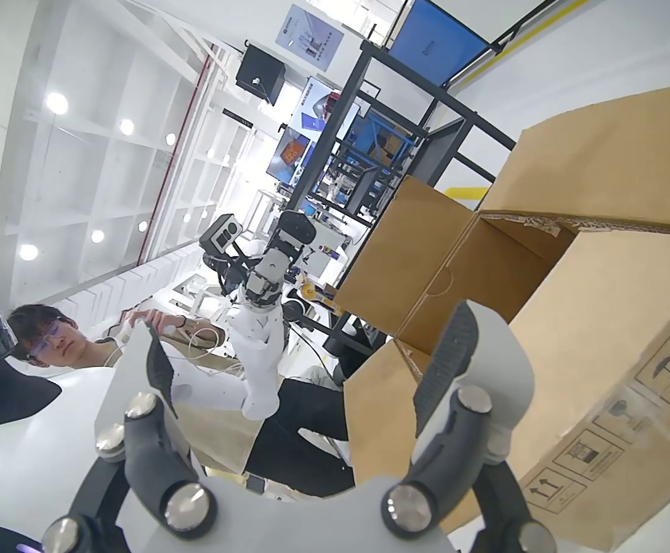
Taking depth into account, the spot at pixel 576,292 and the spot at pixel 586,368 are 7 centimetres apart.
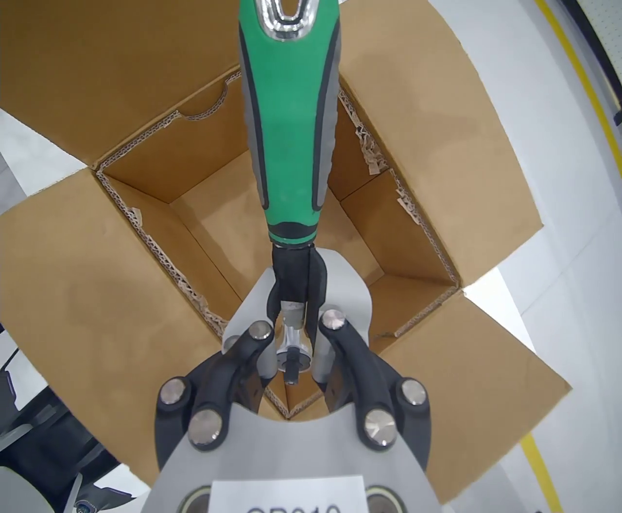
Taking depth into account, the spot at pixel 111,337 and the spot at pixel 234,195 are 24 centimetres apart.
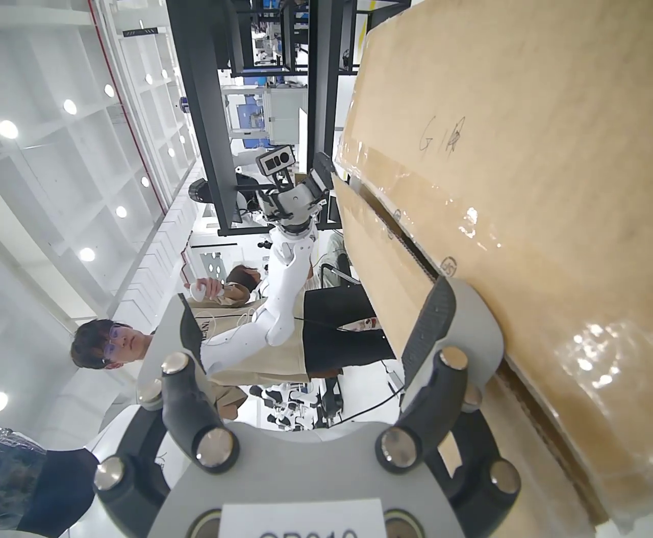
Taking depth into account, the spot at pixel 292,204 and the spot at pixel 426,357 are 36 centimetres apart.
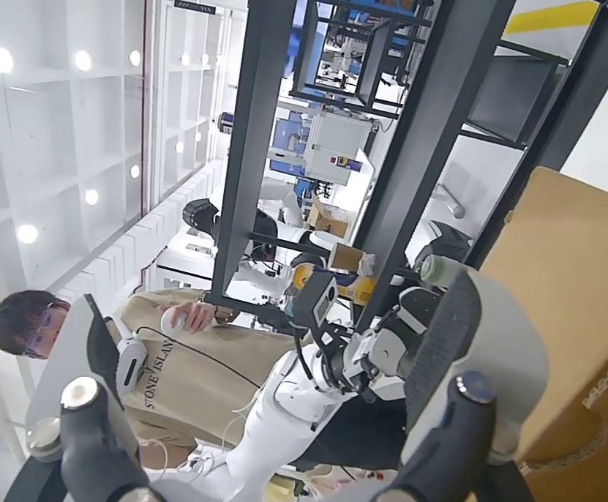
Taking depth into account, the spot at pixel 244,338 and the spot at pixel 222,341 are 5 centimetres apart.
